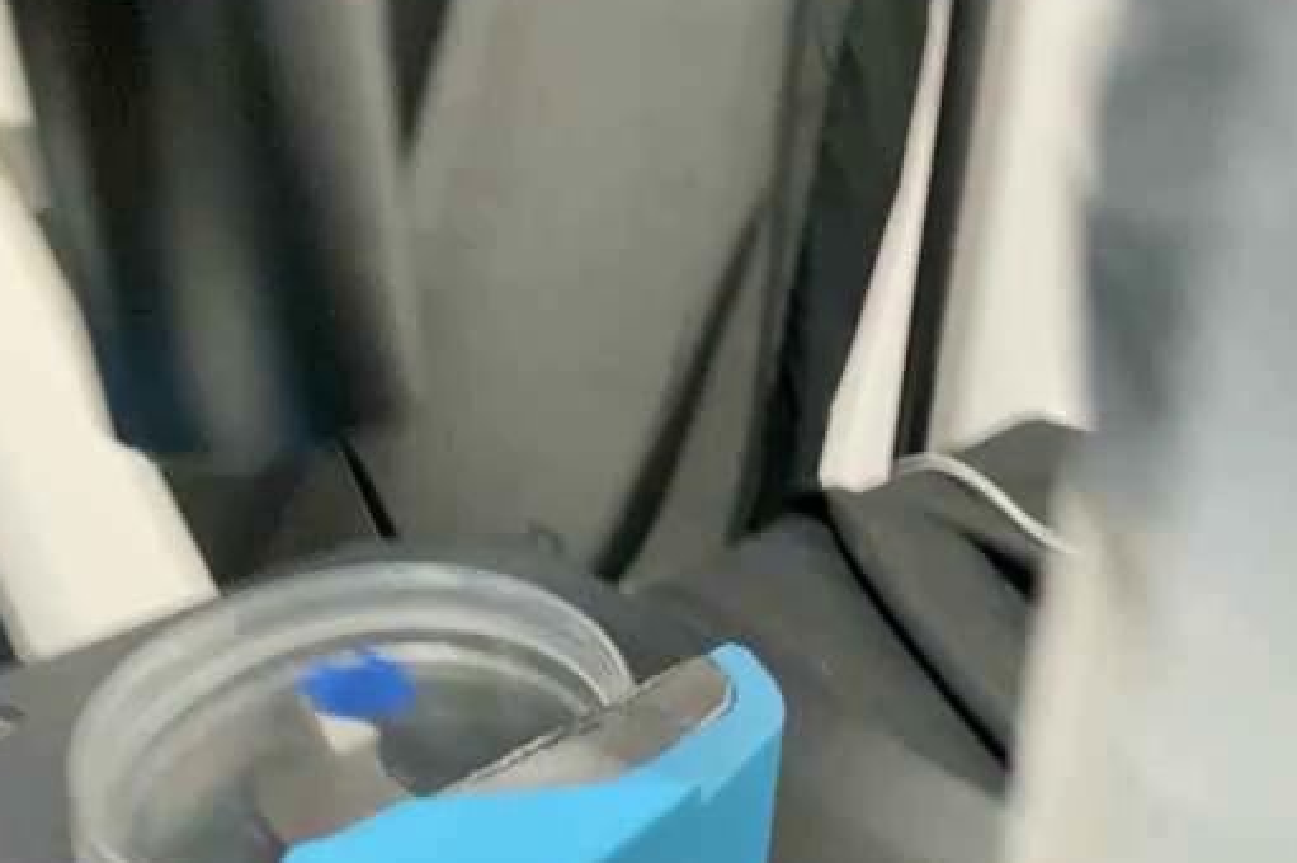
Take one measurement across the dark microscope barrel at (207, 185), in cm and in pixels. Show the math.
Physical span ≈ 4.2 cm
Edges: (52, 201), (398, 166)
Span in pixels = √((398 - 52)² + (201 - 166)²) = 348 px
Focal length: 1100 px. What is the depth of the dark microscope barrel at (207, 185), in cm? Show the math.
Depth = focal length · physical span / span in pixels = 1100 · 4.2 / 348 = 13.3 cm
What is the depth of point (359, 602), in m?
0.237
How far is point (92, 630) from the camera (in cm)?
26.1
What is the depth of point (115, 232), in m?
0.133
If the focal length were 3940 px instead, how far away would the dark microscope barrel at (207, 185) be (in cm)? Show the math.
Depth = focal length · physical span / span in pixels = 3940 · 4.2 / 348 = 47.6 cm
